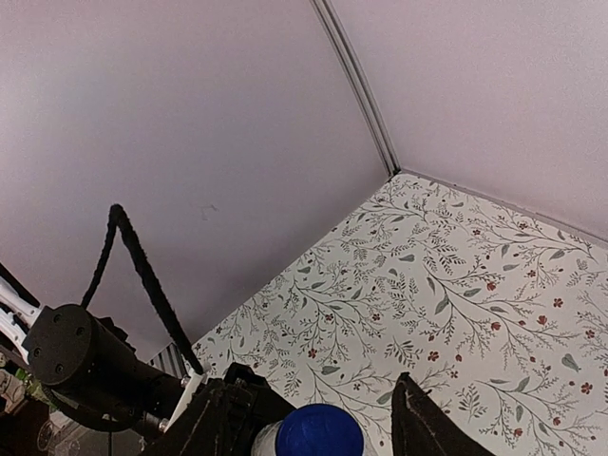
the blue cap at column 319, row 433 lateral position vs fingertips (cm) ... right: 0.3
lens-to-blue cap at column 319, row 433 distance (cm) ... 8.8
